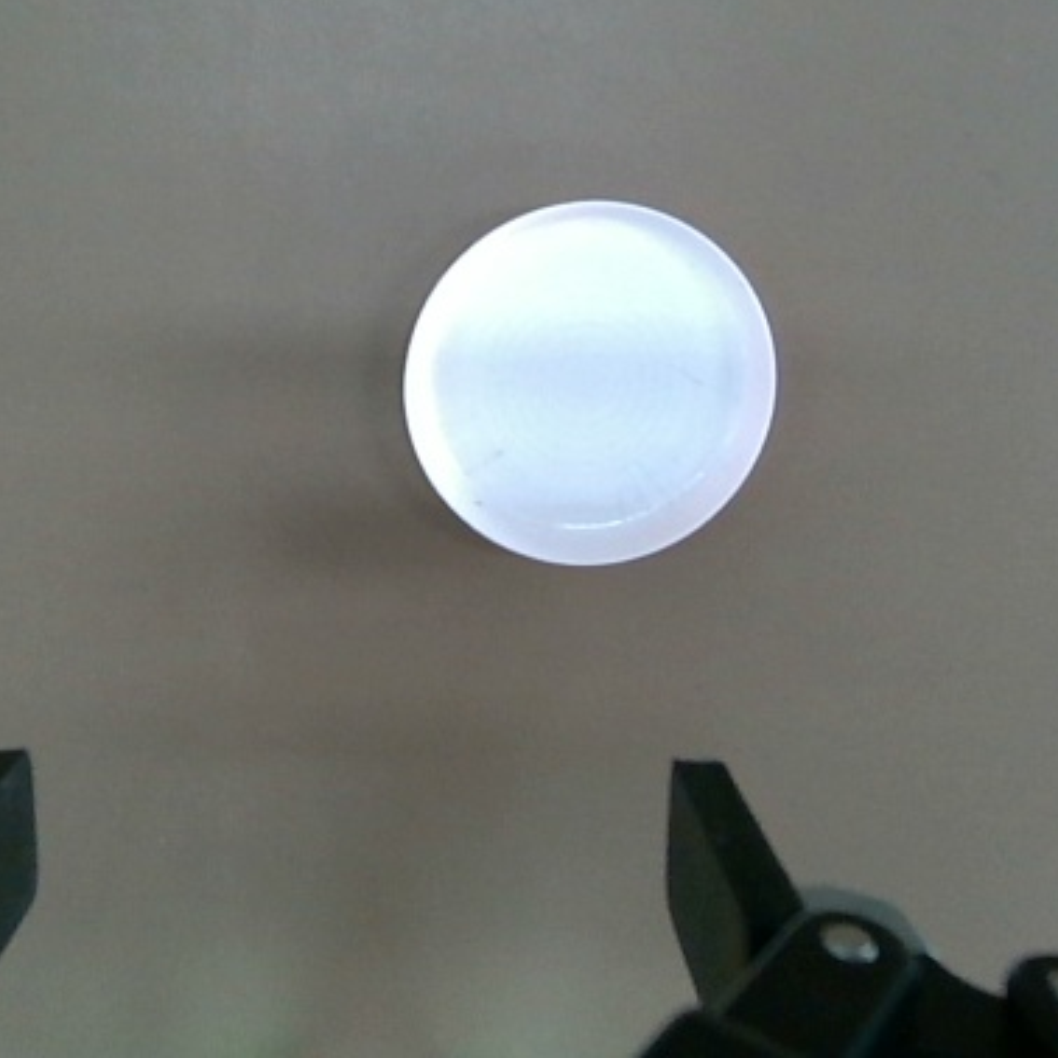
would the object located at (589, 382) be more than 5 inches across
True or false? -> True
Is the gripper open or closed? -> Open
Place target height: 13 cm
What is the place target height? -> 13 cm
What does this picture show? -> A round, shiny white dish-like object sits on a plain grey-brown surface, with the dark fingers of a gripper at the lower edges.
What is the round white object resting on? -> It is on a plain grey-brown surface.
